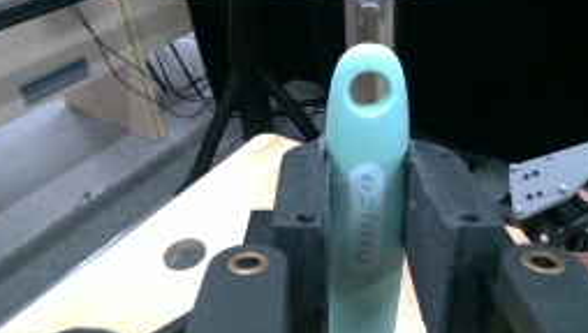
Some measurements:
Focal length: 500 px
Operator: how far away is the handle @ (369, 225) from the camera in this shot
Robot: 11.1 cm
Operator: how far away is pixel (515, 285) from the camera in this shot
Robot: 6.5 cm
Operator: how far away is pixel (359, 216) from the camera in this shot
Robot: 11.0 cm
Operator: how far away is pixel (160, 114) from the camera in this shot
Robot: 199.4 cm
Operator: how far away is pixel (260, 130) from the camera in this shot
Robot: 172.1 cm
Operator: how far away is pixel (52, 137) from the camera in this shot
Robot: 193.0 cm
